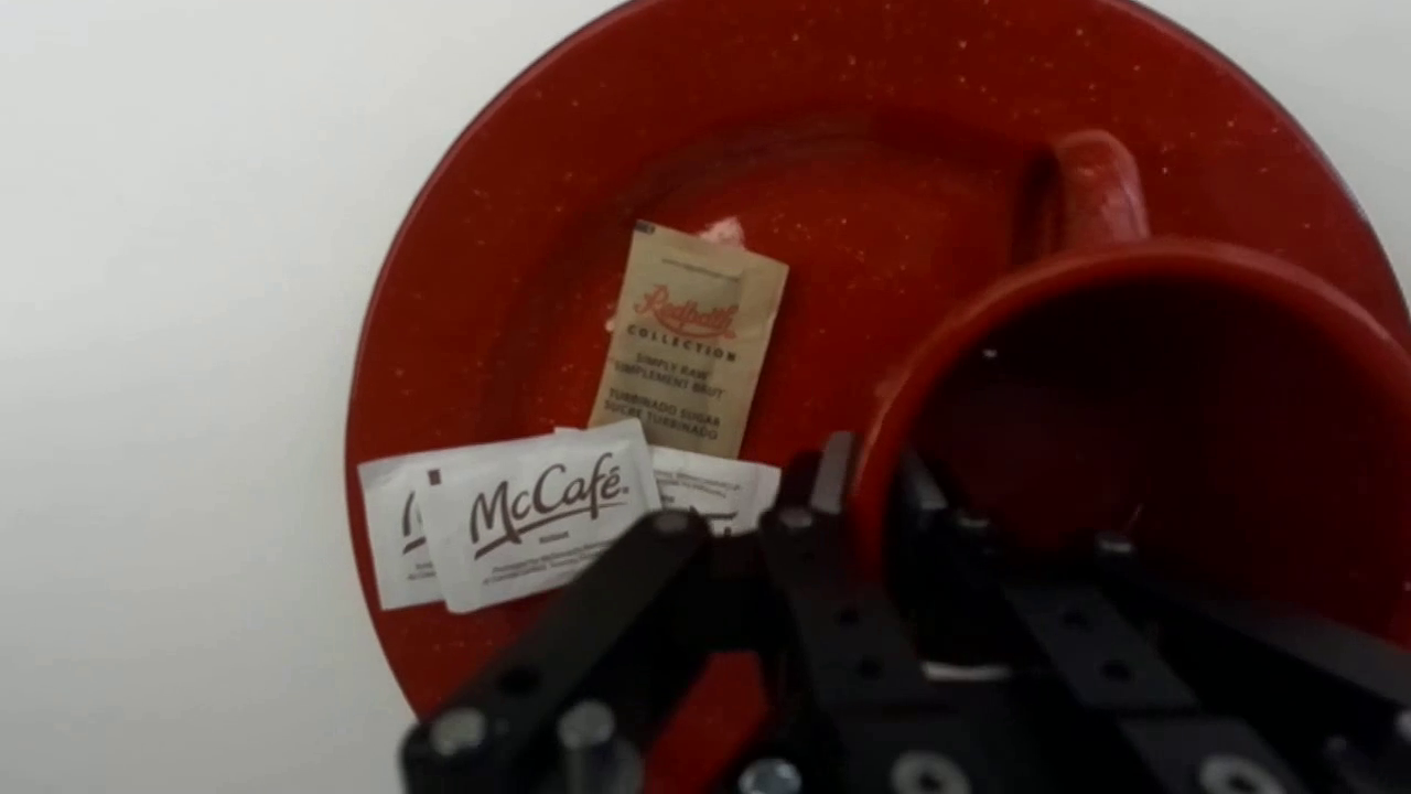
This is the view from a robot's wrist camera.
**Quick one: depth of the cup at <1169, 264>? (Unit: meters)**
Approx. 0.122 m.

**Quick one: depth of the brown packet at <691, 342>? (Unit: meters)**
Approx. 0.220 m.

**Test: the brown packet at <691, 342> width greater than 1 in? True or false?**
True.

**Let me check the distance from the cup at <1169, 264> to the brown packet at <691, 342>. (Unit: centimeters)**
Approx. 12.2 cm.

